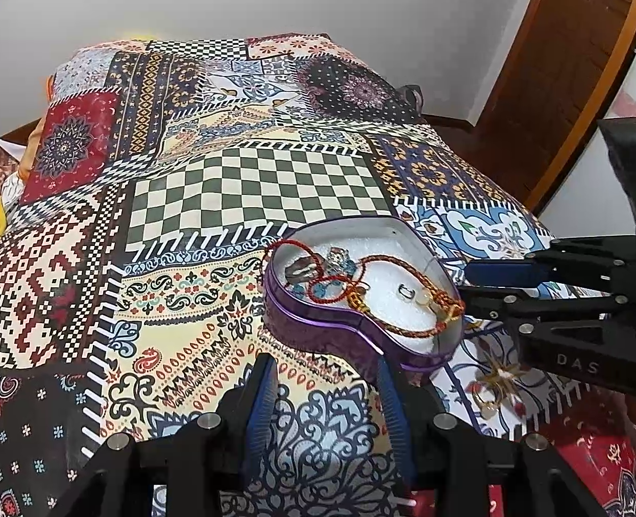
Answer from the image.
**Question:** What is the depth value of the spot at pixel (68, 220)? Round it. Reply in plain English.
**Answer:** That's 19 cm.

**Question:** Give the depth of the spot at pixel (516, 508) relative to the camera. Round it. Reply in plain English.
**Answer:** It's 5 cm away.

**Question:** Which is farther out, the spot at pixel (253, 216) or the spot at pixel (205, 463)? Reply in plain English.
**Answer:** Looks like the spot at pixel (253, 216).

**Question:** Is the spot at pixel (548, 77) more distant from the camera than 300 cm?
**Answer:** No

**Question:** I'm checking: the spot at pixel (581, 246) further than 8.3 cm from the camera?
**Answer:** Yes

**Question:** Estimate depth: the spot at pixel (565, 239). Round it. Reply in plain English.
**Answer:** Looks like 17 cm.

